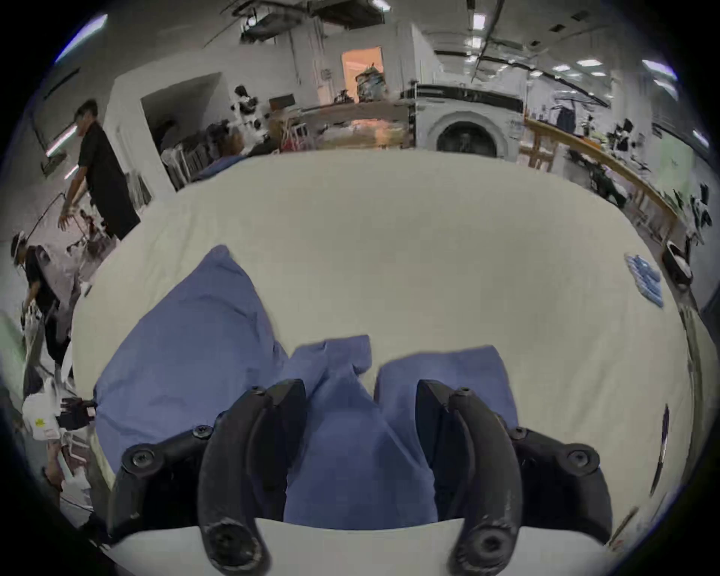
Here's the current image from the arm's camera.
Q1. Judging by depth only, is the spot at pixel x=227, y=248 nearer to the viewer than the spot at pixel x=379, y=158?
A1. Yes.

Q2. i need the depth for the spot at pixel x=396, y=170
Reply in plain English.
A2. Roughly 48.7cm.

Q3. Estimate depth: the spot at pixel x=185, y=291. Reply in plain English.
A3. The depth is 27.8cm.

Q4. Taking 200cm as the threshold, is the spot at pixel x=276, y=163 beyond it from the camera?
A4. No.

Q5. I need to know which of the spot at pixel x=236, y=137 and the spot at pixel x=224, y=407 is farther from the camera. Reply in plain English.
A5. the spot at pixel x=236, y=137

Q6. How far off is the spot at pixel x=396, y=170 from the spot at pixel x=185, y=291? Reply in plain English.
A6. Straight line: 53.4cm.

